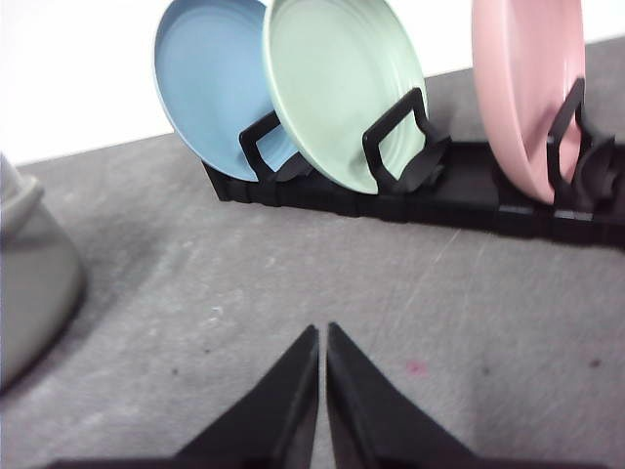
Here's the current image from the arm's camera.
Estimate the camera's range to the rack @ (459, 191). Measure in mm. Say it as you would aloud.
three hundred eighty-four millimetres
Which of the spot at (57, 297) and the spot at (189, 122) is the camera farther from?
the spot at (189, 122)
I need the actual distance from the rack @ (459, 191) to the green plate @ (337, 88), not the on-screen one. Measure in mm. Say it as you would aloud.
one hundred forty-one millimetres
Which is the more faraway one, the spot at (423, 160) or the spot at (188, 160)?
the spot at (188, 160)
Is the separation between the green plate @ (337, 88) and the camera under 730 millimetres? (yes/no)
yes
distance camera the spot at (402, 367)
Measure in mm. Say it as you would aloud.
two hundred fifty-five millimetres
